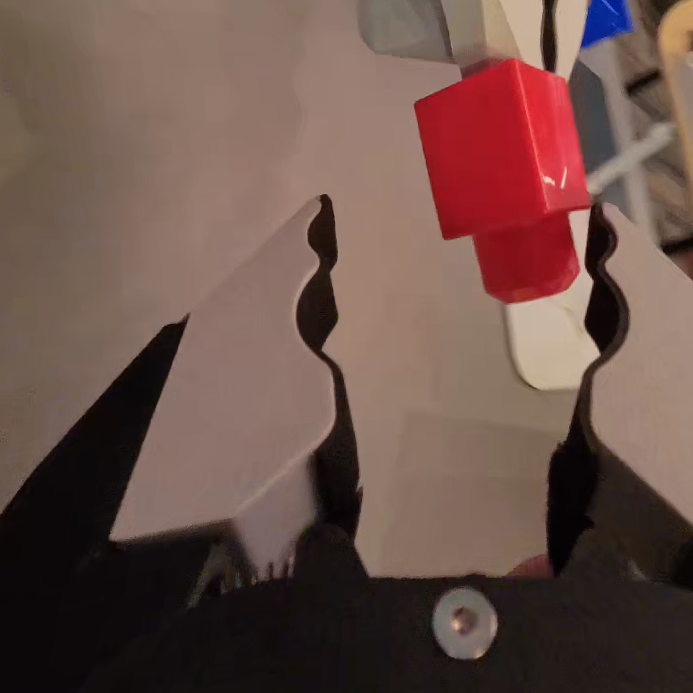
### How far is pixel (608, 199) from me, looking through this camera?
The estimated depth of pixel (608, 199) from the camera is 56.0 centimetres.

### How far is pixel (358, 217) from me, looking through this camera?
The estimated depth of pixel (358, 217) from the camera is 33.7 centimetres.

### How far is pixel (439, 481) from me, looking through this camera?
The estimated depth of pixel (439, 481) from the camera is 34.0 centimetres.

### How far is pixel (449, 467) from me, looking through this camera?
The estimated depth of pixel (449, 467) from the camera is 34.6 centimetres.

